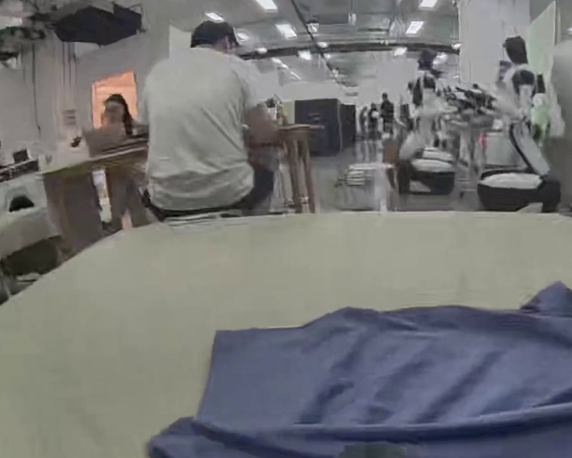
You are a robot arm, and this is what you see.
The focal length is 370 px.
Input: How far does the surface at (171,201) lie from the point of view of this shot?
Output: 1.40 m
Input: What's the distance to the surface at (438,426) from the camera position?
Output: 0.25 m
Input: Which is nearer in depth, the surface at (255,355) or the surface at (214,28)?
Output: the surface at (255,355)
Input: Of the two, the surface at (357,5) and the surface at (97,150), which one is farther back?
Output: the surface at (357,5)
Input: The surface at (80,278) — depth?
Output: 0.82 m
